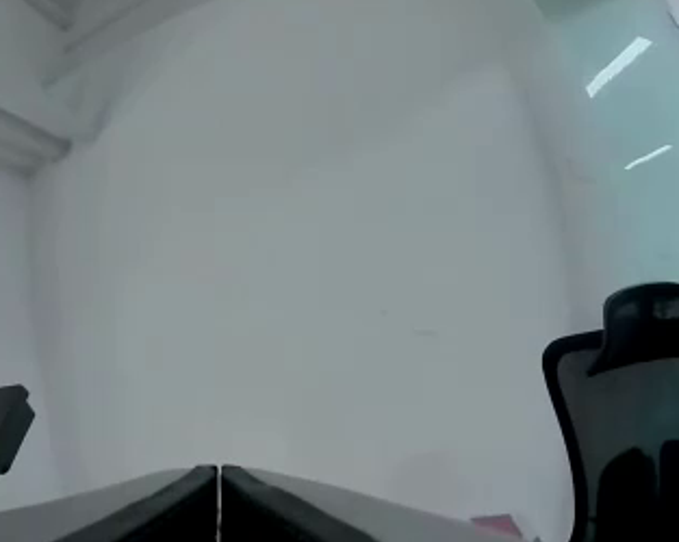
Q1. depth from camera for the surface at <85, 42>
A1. Roughly 1281 millimetres from the viewpoint.

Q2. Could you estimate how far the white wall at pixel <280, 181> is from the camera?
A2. Close to 1085 millimetres.

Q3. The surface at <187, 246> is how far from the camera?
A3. It's roughly 1081 millimetres from the lens.

